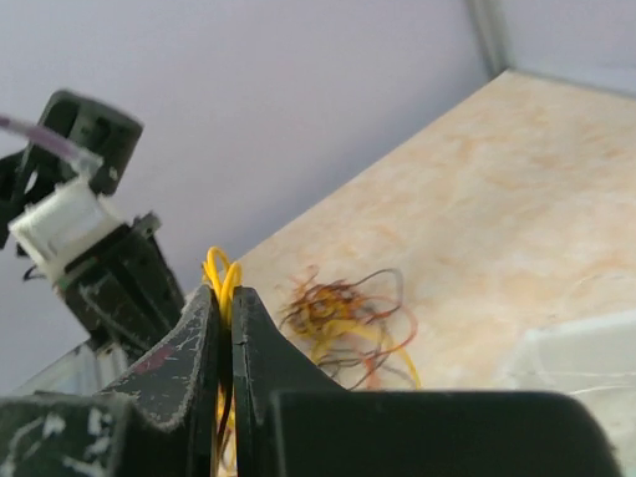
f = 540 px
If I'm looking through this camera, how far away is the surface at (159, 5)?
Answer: 65.0 cm
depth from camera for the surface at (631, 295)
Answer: 50.4 cm
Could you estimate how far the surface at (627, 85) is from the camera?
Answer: 70.8 cm
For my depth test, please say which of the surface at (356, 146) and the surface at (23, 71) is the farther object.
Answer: the surface at (356, 146)
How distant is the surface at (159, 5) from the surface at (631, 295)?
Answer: 59.9 cm
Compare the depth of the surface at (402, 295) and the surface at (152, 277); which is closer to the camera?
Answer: the surface at (152, 277)
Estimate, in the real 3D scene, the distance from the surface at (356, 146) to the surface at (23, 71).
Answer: 49.1 cm
